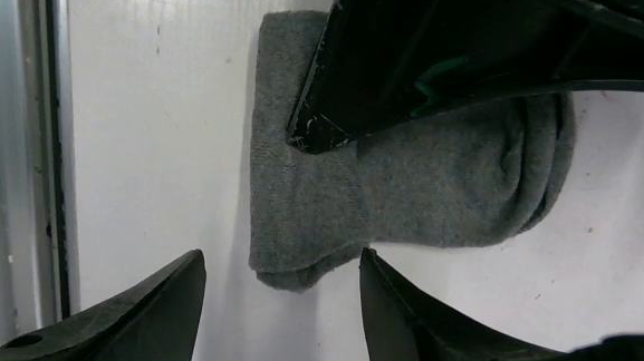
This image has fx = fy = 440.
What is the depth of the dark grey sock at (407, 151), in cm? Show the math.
True size ≈ 13.8 cm
Edges: (250, 150), (572, 154)
Size in pixels = √((572 - 250)² + (154 - 150)²) = 322 px
Depth = focal length × true size / size in pixels = 440 × 13.8 / 322 = 18.9 cm
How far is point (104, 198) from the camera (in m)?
0.18
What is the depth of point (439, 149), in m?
0.19
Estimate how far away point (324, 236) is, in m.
0.18
